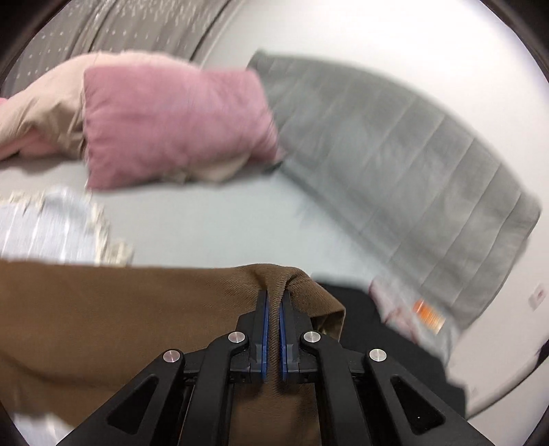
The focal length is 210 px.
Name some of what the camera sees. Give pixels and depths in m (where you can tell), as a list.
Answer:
- pink pillow [172, 124]: 0.385 m
- black garment [395, 343]
- grey quilt [412, 165]: 0.607 m

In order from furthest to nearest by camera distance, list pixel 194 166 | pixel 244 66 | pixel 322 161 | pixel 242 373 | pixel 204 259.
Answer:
pixel 244 66 → pixel 322 161 → pixel 194 166 → pixel 204 259 → pixel 242 373

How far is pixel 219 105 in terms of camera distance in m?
0.498

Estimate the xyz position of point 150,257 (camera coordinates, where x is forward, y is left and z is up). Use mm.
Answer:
(277, 189, -28)

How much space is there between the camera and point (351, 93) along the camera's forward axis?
72.4cm

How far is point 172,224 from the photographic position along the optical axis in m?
0.357

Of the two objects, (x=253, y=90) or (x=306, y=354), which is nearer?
(x=306, y=354)

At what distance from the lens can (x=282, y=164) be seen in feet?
3.009

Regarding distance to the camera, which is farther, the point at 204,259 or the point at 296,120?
the point at 296,120

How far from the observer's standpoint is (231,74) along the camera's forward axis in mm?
575

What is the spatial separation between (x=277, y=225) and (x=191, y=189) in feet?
0.778

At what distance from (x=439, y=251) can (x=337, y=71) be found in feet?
2.969

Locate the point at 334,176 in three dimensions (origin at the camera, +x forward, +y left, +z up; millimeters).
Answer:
(795, -235, 248)

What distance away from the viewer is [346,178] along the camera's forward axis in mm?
768

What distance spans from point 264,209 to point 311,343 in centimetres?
52.1

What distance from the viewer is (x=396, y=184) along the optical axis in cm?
65.0

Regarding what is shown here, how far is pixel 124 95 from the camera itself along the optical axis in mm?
291

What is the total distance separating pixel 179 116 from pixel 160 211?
23.7cm
